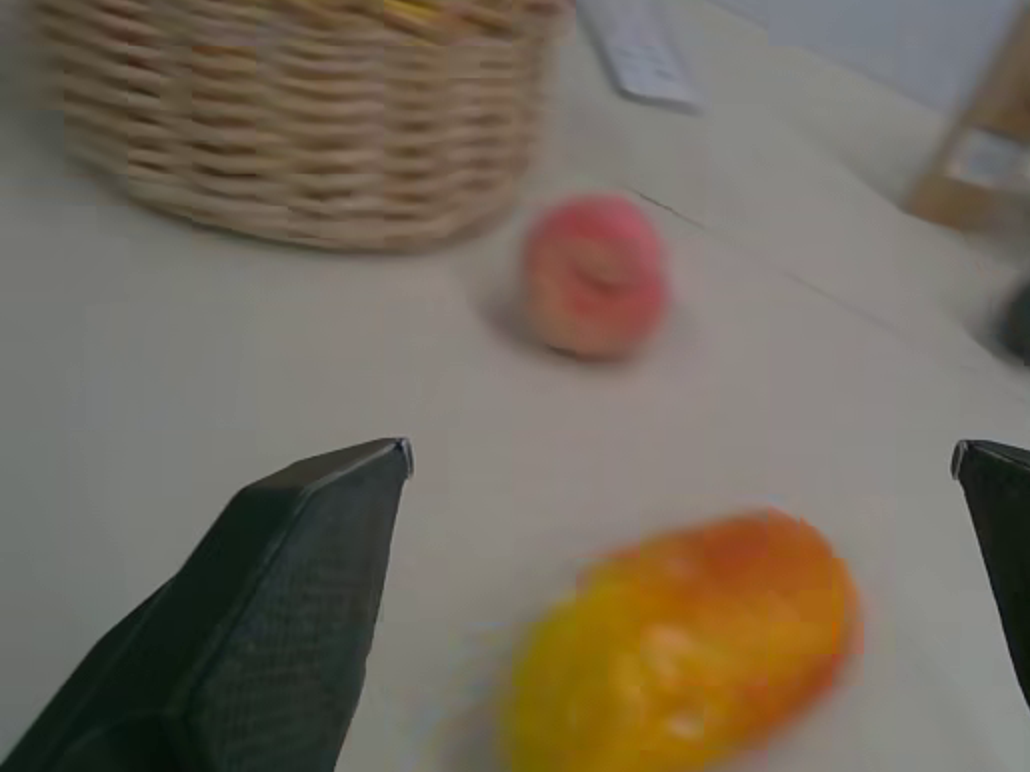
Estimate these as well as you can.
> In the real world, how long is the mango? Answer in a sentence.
It comes to about 9.6 cm.
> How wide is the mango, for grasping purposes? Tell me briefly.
Somewhere near 5.5 cm.
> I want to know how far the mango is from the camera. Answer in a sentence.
It's roughly 17.9 cm from the lens.
